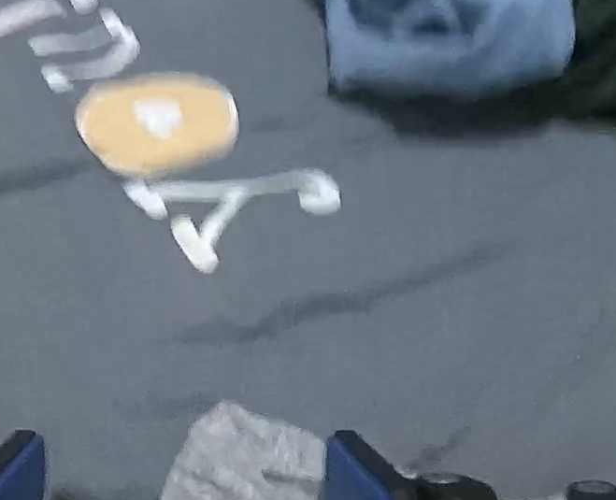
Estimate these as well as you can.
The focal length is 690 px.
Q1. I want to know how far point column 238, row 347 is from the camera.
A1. Its depth is about 209 mm.

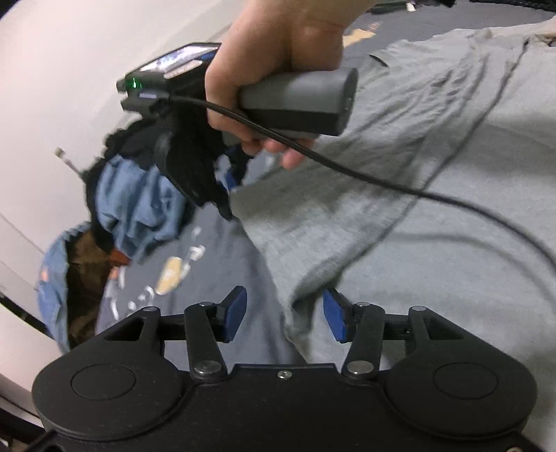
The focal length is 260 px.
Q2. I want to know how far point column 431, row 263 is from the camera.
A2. Its depth is about 136 mm.

